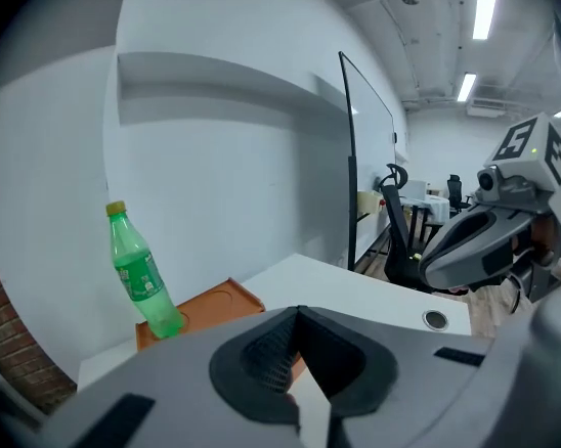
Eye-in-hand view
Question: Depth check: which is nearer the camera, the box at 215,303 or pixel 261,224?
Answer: The box at 215,303.

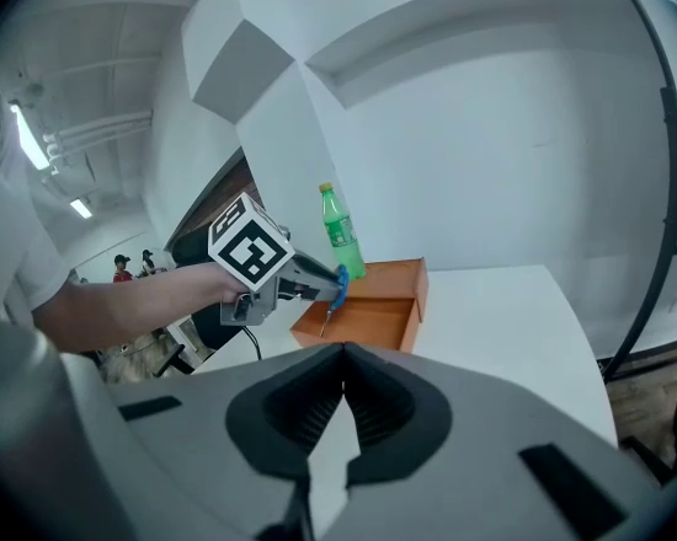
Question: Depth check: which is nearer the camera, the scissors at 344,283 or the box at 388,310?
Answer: The scissors.

